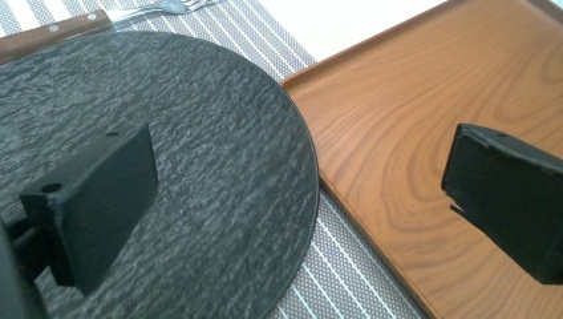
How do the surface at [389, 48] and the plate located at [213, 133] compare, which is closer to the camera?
The plate located at [213, 133].
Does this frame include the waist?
No.
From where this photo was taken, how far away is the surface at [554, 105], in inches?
10.3 inches.
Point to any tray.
[412, 100]
